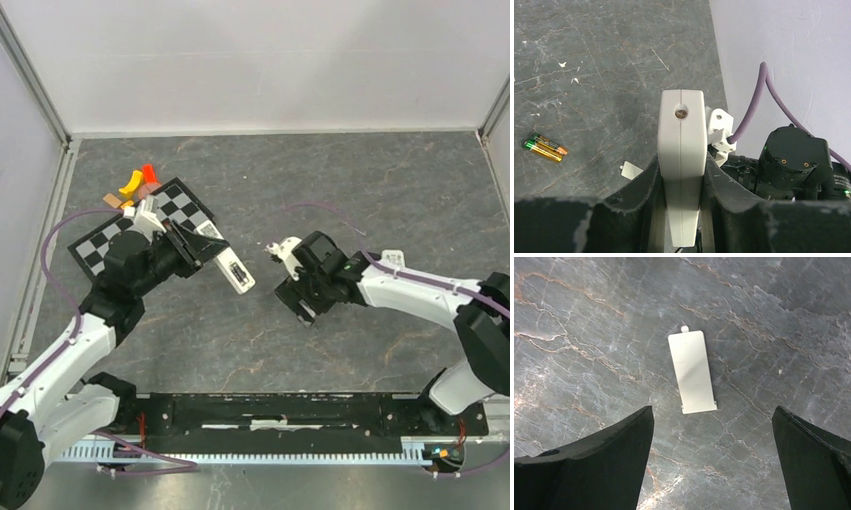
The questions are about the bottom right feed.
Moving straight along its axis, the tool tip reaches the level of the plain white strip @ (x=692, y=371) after 1.2 in.
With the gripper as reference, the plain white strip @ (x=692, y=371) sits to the left.
